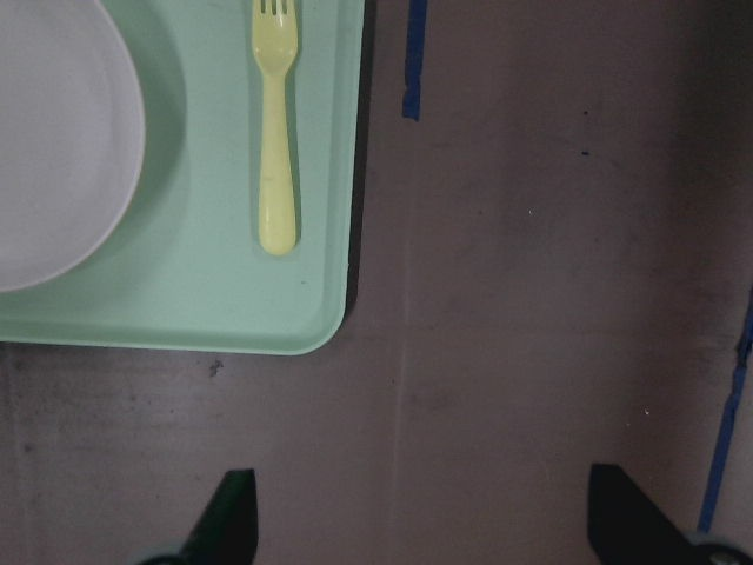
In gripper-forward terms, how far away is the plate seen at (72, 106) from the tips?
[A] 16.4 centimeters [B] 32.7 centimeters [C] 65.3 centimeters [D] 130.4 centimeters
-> [A]
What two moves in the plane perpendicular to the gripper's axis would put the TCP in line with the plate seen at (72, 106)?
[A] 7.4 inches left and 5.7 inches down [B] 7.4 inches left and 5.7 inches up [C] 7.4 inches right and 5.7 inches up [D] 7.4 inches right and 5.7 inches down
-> [B]
